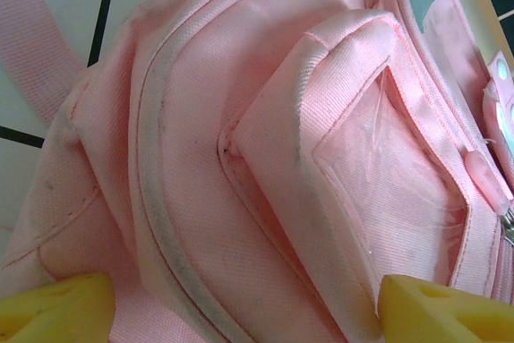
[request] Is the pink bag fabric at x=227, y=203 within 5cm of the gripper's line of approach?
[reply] Yes.
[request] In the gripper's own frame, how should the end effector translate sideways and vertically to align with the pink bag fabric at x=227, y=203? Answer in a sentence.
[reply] Aligning the claw with the pink bag fabric at x=227, y=203 in the gripper's frame takes 5mm to the left and 23mm up.
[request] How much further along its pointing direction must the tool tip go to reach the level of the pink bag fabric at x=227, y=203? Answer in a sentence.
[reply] The forward distance from the fingertips along the tool axis to the pink bag fabric at x=227, y=203 is 8mm.
